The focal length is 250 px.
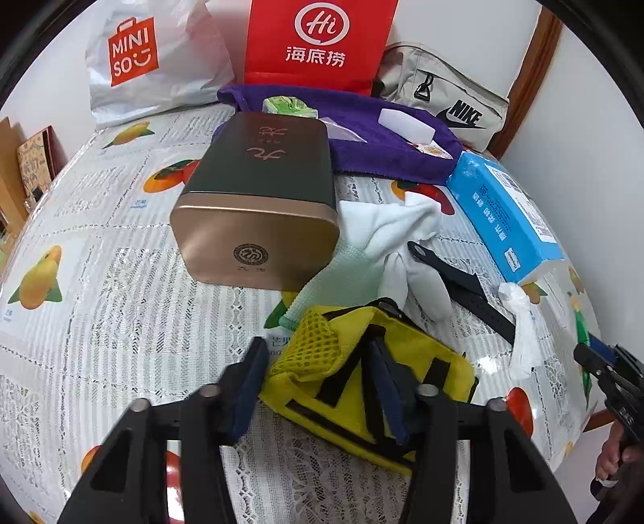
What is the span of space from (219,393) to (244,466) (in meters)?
0.058

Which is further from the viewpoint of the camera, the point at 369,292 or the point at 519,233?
the point at 519,233

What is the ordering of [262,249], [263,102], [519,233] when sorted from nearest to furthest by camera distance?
1. [262,249]
2. [519,233]
3. [263,102]

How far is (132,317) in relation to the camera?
11.7 cm

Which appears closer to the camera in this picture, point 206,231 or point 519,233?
point 206,231

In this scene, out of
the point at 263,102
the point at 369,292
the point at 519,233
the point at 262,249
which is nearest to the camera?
the point at 262,249

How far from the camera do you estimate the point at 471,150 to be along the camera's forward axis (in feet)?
1.387

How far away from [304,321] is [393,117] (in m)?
0.357

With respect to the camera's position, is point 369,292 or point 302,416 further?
point 369,292

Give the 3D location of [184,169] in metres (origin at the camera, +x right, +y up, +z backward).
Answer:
(-0.128, 0.105, -0.195)

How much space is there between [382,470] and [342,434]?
0.142ft

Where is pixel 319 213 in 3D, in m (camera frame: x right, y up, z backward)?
(0.001, 0.029, -0.105)

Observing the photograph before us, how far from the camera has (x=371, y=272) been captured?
0.139 metres

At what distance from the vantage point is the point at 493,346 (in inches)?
6.17

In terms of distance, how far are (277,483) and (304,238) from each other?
0.402 ft

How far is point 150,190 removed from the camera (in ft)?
0.571

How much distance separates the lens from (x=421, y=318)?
0.159 meters

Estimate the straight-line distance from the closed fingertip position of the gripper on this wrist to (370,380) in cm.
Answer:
3.7

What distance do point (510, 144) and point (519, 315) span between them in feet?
2.322

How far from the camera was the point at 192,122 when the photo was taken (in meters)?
0.254

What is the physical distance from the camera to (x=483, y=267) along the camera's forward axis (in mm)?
205

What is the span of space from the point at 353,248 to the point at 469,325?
0.114 meters

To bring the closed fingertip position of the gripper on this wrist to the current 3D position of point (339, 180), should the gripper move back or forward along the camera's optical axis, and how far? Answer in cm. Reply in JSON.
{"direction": "forward", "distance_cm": 9.3}

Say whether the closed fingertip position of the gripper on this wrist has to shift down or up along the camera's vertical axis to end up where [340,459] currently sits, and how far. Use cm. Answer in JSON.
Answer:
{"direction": "down", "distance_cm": 5.8}

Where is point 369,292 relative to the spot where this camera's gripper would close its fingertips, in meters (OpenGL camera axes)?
(0.030, 0.028, -0.009)

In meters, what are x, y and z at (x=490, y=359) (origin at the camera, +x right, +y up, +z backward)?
(0.133, -0.061, -0.150)

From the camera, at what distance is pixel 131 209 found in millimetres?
159
